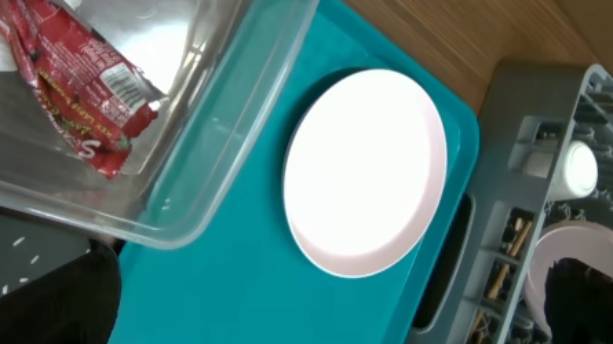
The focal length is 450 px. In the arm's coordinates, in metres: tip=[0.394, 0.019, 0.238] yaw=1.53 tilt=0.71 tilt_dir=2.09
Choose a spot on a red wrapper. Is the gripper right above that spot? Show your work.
Red wrapper: pixel (90, 86)
Where the gripper would land: (122, 140)
Offset right in the picture ~ -0.016 m
Offset up in the picture ~ 0.033 m
Picture right, in the arm's axes = (cos(yaw), sin(yaw)) = (cos(1.53), sin(1.53)) = (0.041, 0.999)
Picture up, in the arm's axes = (-sin(yaw), cos(yaw)) = (-0.999, 0.041)
Move = offset right * picture right + offset up * picture up = -0.016 * (0.041, 0.999) + 0.033 * (-0.999, 0.041) = (-0.034, -0.015) m
Goal = tip + move = (0.394, 0.019) + (-0.034, -0.015) = (0.360, 0.004) m
Length of the move = sqrt((-0.034)**2 + (-0.015)**2) = 0.037 m
Lined up (within 0.02 m)? 0.037 >= 0.02, so no
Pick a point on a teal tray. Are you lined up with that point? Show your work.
Teal tray: pixel (230, 300)
Where the gripper would land: (122, 140)
Offset right in the picture ~ 0.079 m
Offset up in the picture ~ -0.138 m
Picture right, in the arm's axes = (cos(yaw), sin(yaw)) = (cos(1.53), sin(1.53)) = (0.041, 0.999)
Picture up, in the arm's axes = (-sin(yaw), cos(yaw)) = (-0.999, 0.041)
Move = offset right * picture right + offset up * picture up = 0.079 * (0.041, 0.999) + (-0.138) * (-0.999, 0.041) = (0.141, 0.073) m
Goal = tip + move = (0.394, 0.019) + (0.141, 0.073) = (0.535, 0.092) m
Length of the move = sqrt(0.141**2 + 0.073**2) = 0.159 m
Lined up (within 0.02 m)? 0.159 >= 0.02, so no
